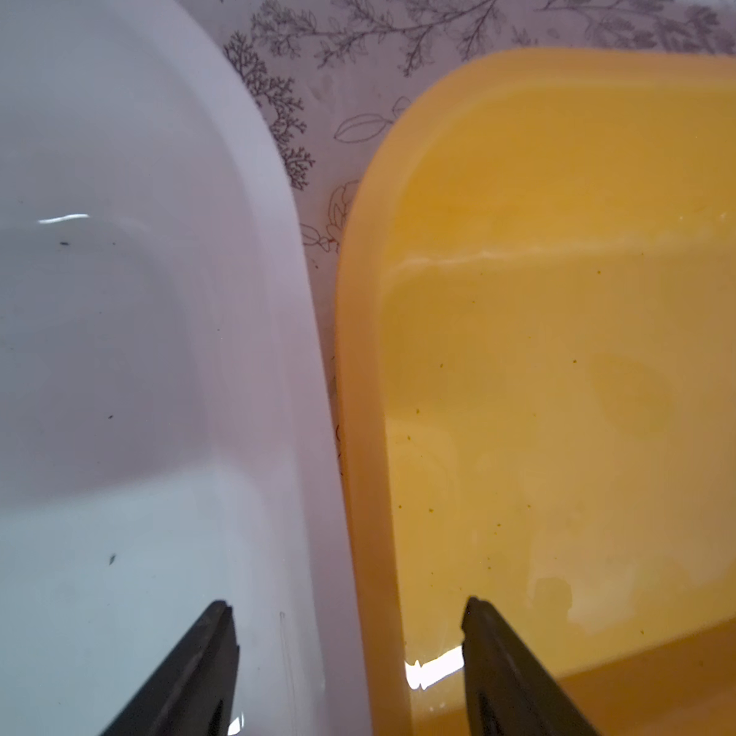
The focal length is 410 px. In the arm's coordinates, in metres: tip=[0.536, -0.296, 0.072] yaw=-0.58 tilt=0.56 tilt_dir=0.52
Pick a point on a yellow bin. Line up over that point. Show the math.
Yellow bin: at (649, 284)
Going straight down, the gripper lands at: (356, 610)
Gap right in the image: about 0.139 m
Gap up in the image: about 0.090 m
Image right, in the arm's axes = (cos(yaw), sin(yaw)) = (cos(-0.58), sin(-0.58)) = (0.836, -0.548)
Image up, in the arm's axes = (-sin(yaw), cos(yaw)) = (0.548, 0.836)
Move = gap right * image right + gap up * image up = 0.139 * (0.836, -0.548) + 0.090 * (0.548, 0.836) = (0.166, -0.001) m
Target = tip + move = (0.536, -0.296) + (0.166, -0.001) = (0.702, -0.297) m
Distance to move = sqrt(0.166^2 + (-0.001)^2) = 0.166 m
Already lined up (within 0.02 m)? 0.166 >= 0.02, so no
